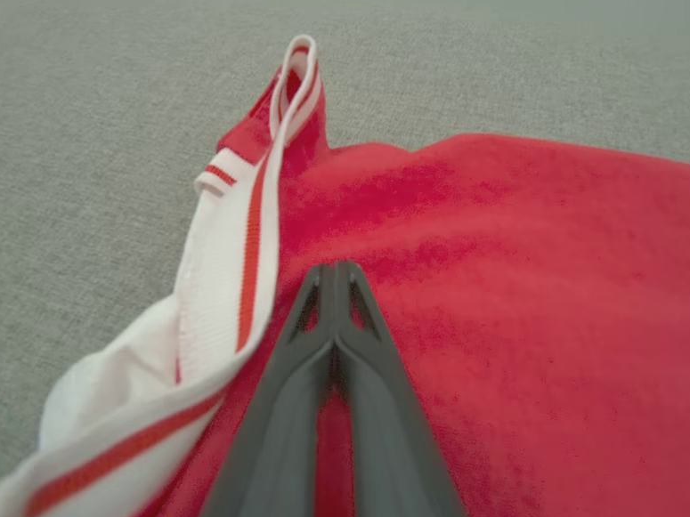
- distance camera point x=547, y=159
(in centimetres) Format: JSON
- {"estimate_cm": 14.3}
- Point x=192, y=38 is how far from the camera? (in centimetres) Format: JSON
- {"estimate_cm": 26.6}
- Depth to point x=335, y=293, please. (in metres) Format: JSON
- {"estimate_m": 0.089}
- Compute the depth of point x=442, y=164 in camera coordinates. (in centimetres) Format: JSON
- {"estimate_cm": 14.2}
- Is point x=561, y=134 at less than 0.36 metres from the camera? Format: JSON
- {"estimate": true}
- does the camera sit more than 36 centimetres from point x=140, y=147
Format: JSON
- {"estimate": false}
